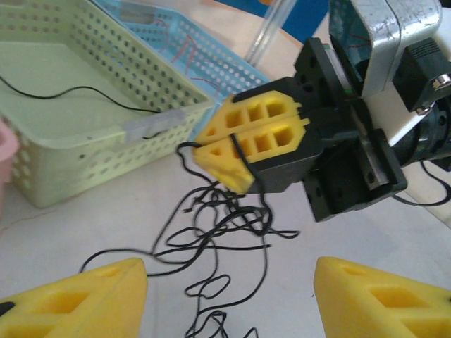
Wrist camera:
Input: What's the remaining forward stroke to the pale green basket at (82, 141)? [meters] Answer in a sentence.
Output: Looking down the gripper's axis, the fingertips are behind the pale green basket at (82, 141) by 0.113 m.
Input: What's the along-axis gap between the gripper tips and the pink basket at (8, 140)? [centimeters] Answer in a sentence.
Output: Only counting the approach direction, the pink basket at (8, 140) is forward of the fingertip plane by 8.8 cm.
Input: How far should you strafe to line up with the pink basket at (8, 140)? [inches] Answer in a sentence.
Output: The left/right gap between the gripper fingers and the pink basket at (8, 140) measures 5.3 in to the left.
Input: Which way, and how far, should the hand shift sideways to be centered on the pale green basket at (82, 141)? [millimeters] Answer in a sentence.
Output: With respect to the gripper tips, the lateral displacement of the pale green basket at (82, 141) is 104 mm to the left.
